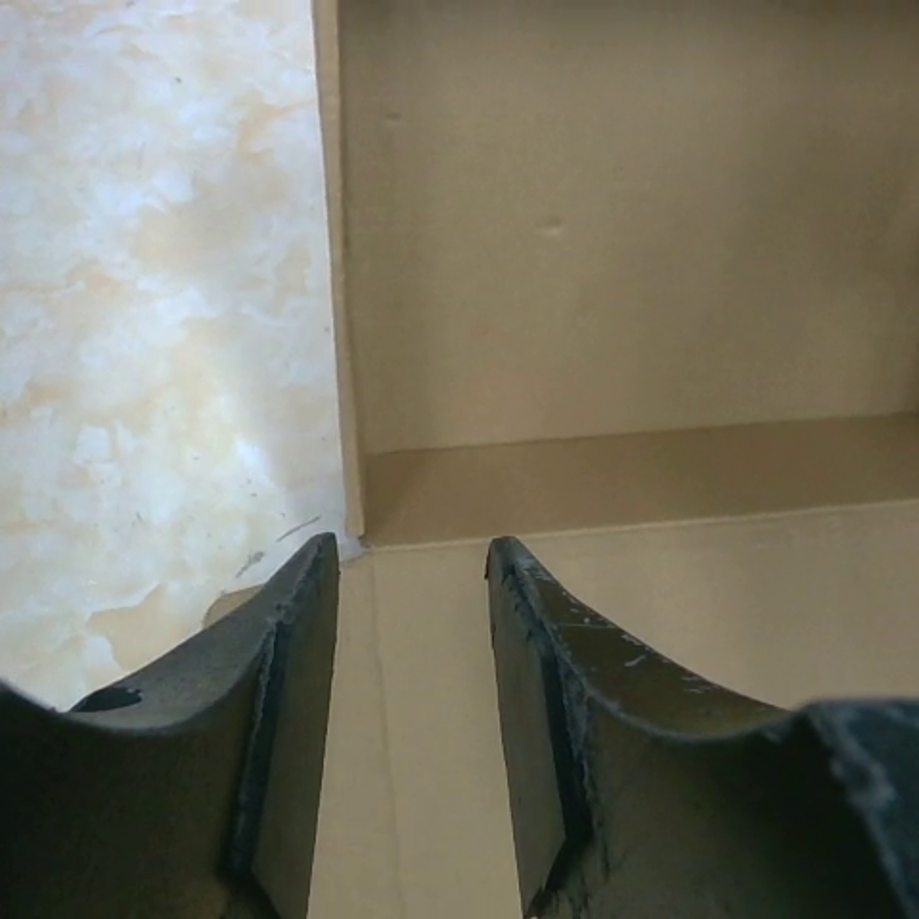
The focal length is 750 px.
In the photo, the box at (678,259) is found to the right of the gripper.
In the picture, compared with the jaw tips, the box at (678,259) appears higher.
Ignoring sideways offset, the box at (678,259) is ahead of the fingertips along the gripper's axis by 17 cm.
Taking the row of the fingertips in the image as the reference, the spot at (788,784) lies below it.
